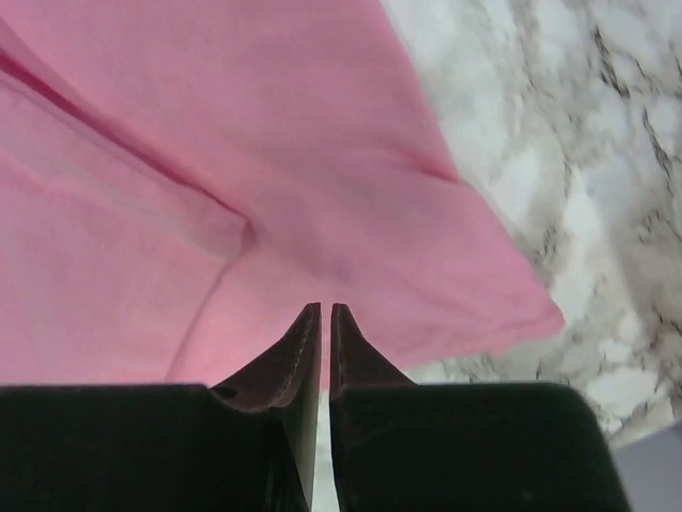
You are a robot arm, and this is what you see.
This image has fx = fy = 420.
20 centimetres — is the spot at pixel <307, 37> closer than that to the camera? Yes
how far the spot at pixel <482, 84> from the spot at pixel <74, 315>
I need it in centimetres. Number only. 18.2
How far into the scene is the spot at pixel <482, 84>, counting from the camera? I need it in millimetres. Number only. 143
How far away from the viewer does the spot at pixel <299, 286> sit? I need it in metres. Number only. 0.178
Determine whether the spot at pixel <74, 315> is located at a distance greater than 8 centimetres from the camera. Yes
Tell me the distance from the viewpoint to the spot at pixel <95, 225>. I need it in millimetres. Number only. 152
